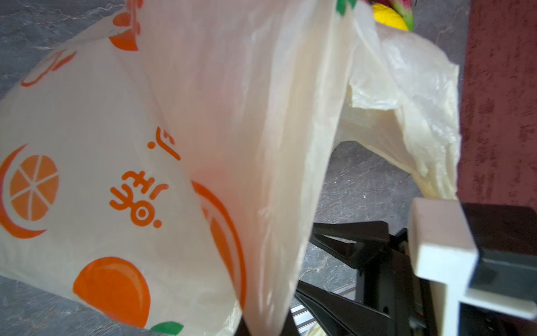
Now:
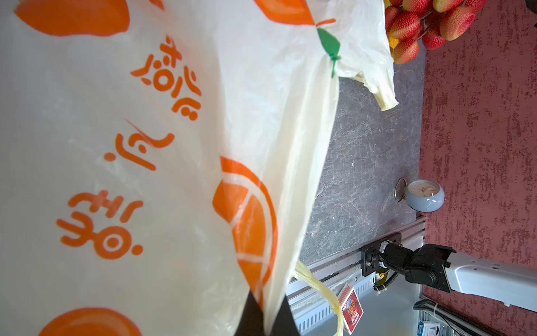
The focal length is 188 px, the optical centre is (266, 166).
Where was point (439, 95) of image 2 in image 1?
[483, 102]
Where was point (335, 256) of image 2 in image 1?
[344, 288]
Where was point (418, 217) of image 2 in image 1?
hidden
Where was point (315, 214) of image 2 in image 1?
[320, 251]
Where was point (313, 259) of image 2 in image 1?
hidden
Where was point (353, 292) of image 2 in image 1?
hidden
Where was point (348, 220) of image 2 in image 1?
hidden
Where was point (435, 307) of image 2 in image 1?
out of view
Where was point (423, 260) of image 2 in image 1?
moved
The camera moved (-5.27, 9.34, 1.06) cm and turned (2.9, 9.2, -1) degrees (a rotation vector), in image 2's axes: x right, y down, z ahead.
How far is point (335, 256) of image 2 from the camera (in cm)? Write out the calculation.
Same point in image 1: (344, 288)
Lens distortion: small, but non-square pixels can throw off triangulation
Estimated depth ≈ 42.3 cm
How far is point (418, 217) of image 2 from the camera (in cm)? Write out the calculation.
Same point in image 1: hidden, so can't triangulate
Estimated depth ≈ 68.0 cm
